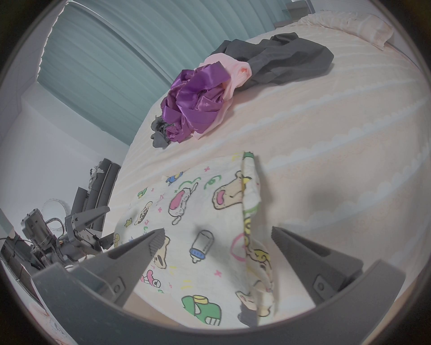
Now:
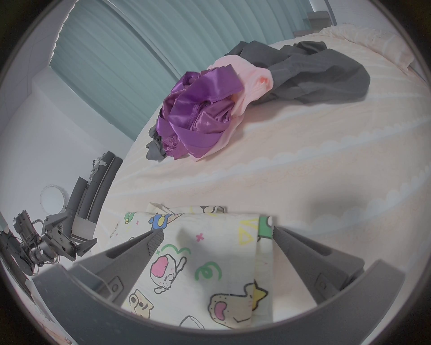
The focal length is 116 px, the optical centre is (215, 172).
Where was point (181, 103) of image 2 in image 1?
[183, 93]
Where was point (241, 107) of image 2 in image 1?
[229, 92]
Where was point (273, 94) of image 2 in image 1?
[253, 80]
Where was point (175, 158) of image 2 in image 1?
[179, 142]
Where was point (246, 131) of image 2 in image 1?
[236, 110]
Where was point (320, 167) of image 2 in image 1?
[291, 121]
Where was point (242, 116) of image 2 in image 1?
[231, 99]
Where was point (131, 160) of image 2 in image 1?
[133, 158]
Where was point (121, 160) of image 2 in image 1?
[118, 165]
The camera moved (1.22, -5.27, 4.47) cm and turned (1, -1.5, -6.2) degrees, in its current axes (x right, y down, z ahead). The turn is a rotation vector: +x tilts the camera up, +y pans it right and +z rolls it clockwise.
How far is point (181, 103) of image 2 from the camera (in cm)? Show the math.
Match in image 1: (183, 93)
Lens distortion: too large to triangulate
Depth ≈ 16.3 cm
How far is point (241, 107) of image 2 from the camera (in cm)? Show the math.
Match in image 1: (229, 92)
Lens distortion: too large to triangulate
Depth ≈ 14.9 cm
